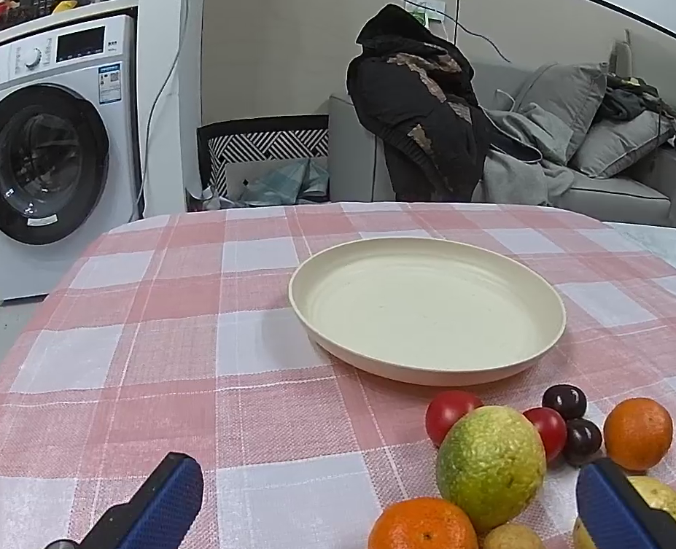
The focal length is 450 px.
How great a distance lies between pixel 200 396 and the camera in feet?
0.81

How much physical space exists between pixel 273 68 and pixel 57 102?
2.892ft

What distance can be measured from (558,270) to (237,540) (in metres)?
0.39

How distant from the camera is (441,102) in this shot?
1025mm

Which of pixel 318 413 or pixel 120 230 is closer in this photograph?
pixel 318 413

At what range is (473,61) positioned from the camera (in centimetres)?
167.3

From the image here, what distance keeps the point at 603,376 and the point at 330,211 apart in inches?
14.92

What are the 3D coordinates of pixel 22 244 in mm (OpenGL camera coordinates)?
(-1001, 126, -1164)

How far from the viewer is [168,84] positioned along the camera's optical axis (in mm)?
1126

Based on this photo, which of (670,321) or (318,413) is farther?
(670,321)

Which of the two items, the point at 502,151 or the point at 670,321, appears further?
the point at 502,151

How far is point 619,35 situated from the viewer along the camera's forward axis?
1721 millimetres

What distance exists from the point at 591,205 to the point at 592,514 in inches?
54.95

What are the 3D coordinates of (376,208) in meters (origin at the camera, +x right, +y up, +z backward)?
(0.049, 0.086, -0.574)

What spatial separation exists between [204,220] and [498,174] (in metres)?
0.90

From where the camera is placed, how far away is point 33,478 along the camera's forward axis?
179mm

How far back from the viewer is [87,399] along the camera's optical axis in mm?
238

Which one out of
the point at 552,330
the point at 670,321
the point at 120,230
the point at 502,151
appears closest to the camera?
the point at 552,330

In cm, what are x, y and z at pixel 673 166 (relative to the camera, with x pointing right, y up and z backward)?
(124.2, 45.7, -131.8)

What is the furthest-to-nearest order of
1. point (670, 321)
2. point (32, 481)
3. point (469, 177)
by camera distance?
point (469, 177) > point (670, 321) > point (32, 481)

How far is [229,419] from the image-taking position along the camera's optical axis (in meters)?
0.23

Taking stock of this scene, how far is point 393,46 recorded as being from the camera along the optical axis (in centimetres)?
110.5

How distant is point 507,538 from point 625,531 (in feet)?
0.28
